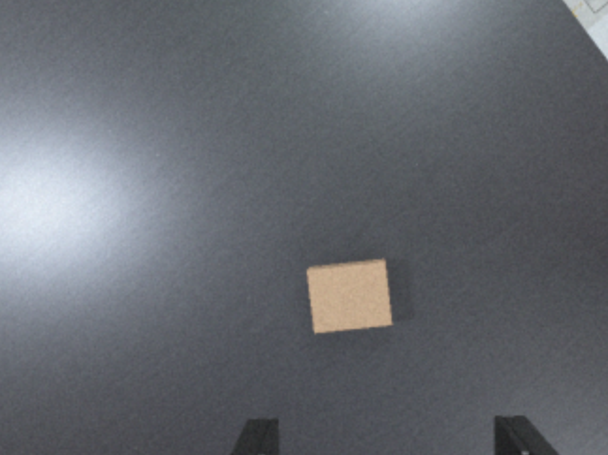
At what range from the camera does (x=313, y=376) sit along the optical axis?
1.248 ft

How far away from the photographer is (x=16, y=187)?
15.85 inches

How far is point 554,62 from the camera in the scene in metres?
0.345

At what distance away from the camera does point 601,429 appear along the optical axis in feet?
1.158

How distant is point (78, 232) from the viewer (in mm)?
398

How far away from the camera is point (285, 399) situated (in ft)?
1.260

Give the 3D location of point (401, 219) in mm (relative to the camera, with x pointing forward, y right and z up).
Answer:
(365, 82, 6)

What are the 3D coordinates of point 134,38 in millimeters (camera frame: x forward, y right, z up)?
(385, -133, 151)

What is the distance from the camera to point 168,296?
392mm

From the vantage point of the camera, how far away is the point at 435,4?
35.5cm
